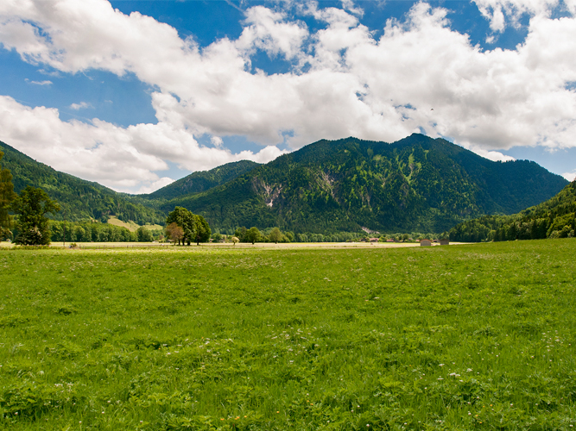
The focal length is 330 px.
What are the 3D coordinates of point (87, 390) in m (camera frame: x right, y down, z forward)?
(-4.74, 4.16, 7.12)

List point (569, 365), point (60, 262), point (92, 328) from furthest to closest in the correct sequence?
point (60, 262) > point (92, 328) > point (569, 365)

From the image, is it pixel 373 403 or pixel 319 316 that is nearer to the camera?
pixel 373 403

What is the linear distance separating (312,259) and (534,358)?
32.1 m

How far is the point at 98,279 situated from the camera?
73.5 ft

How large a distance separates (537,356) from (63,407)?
39.1 ft

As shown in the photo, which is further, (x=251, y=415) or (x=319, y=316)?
(x=319, y=316)

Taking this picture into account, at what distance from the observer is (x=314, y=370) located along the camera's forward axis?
8992 mm

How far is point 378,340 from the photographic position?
11588 millimetres

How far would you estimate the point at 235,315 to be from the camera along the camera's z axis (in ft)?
49.8

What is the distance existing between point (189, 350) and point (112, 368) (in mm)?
2252

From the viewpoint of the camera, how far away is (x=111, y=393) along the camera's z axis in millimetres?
7106

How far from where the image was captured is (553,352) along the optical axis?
1036 cm

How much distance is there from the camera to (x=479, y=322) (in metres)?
13.9

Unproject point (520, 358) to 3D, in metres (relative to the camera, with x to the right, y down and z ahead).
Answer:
(5.93, 3.78, 9.99)

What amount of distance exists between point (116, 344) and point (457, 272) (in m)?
24.1

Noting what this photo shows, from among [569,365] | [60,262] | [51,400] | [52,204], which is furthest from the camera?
[52,204]

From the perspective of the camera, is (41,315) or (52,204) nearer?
(41,315)

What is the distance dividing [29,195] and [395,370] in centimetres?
8460

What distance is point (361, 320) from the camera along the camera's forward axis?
1439 centimetres

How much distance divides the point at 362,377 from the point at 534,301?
12816 millimetres

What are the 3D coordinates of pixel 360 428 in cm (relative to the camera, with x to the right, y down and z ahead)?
(122, 386, 631)

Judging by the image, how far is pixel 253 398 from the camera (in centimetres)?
731
